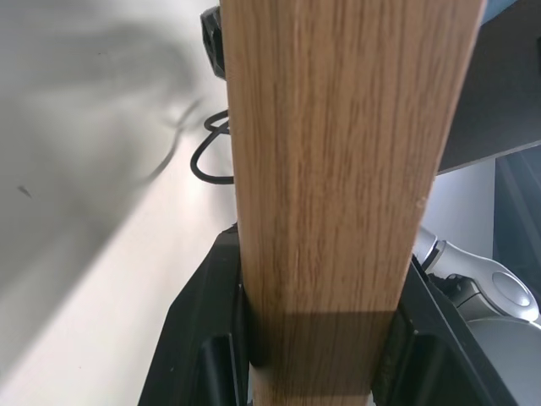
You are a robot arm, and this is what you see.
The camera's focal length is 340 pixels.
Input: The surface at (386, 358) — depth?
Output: 6.5 centimetres
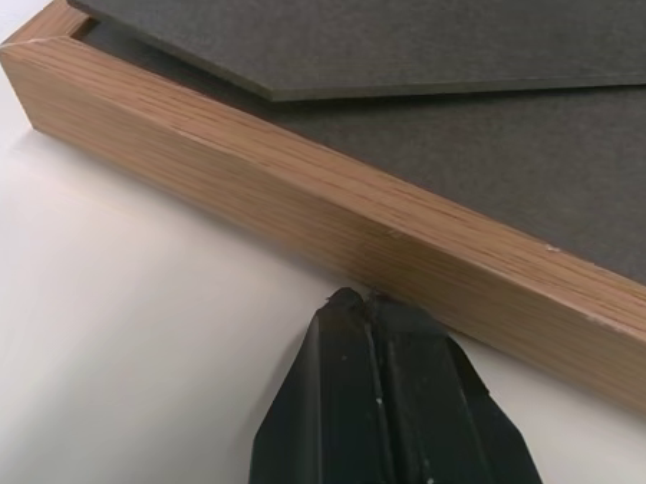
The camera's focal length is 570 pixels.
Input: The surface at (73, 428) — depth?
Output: 9.2 centimetres
